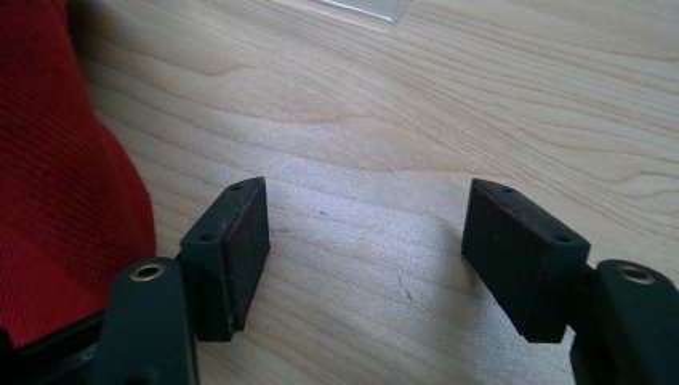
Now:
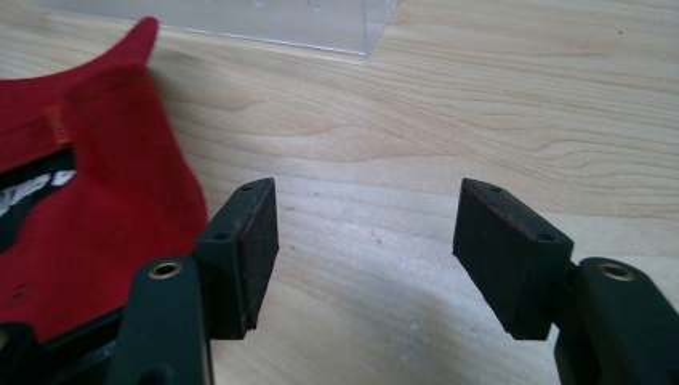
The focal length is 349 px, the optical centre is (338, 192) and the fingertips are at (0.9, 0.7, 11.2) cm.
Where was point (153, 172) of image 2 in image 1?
[83, 154]
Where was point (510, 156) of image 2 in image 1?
[583, 187]
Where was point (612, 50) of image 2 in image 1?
out of view
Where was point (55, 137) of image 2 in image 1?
out of view
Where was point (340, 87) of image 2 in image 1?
[357, 61]
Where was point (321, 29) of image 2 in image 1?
out of view
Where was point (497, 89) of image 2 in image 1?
[562, 90]
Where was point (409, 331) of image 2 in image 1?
out of view
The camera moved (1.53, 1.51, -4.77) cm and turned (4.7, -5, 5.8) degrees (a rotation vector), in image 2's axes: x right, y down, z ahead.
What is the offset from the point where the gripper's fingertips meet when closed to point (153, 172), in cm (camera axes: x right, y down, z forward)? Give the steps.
Same point in image 1: (83, 154)
Lens distortion: small
Corrected for the turn = (83, 154) rotated by (-4.7, 5, -5.8) degrees = (127, 207)
Disparity in y = 207 - 172 = 35 px
Pixels from centre = 207 - 192 = 15 px
Depth = (focal length * move down - pixels from centre * move ahead) / disparity = (349 * 1.51 - 15 * (-4.77)) / 35 = (526.99 - (-71.55)) / 35 = 598.54 / 35 = 17.1 cm
Right of the camera = (x - centre x) * depth / focal length = (153 - 338) * 17.1 / 349 = -9.1 cm
Down from the camera = (y - centre y) * depth / focal length = (172 - 192) * 17.1 / 349 = -1.0 cm
Offset = (right, down, depth) - fingertips = (-9.1, -1.0, 17.1) - (0.9, 0.7, 11.2) = (-10.0, -1.7, 5.9) cm
If I closed now, would that point be between the fingertips? no
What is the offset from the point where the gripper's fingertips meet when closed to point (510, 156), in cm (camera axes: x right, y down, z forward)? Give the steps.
Same point in image 1: (583, 187)
Lens distortion: small
Corrected for the turn = (583, 187) rotated by (-4.7, 5, -5.8) degrees = (631, 188)
Disparity in x = 631 - 510 = 121 px
Pixels from centre = 631 - 338 = 293 px
Depth = (focal length * move right - pixels from centre * move ahead) / disparity = (349 * 1.53 - 293 * (-4.77)) / 121 = (533.97 - (-1397.61)) / 121 = 1931.58 / 121 = 16.0 cm
Right of the camera = (x - centre x) * depth / focal length = (510 - 338) * 16.0 / 349 = 7.9 cm
Down from the camera = (y - centre y) * depth / focal length = (156 - 192) * 16.0 / 349 = -1.7 cm
Offset = (right, down, depth) - fingertips = (7.9, -1.7, 16.0) - (0.9, 0.7, 11.2) = (7.0, -2.4, 4.8) cm
If I closed now, would that point be between the fingertips? no
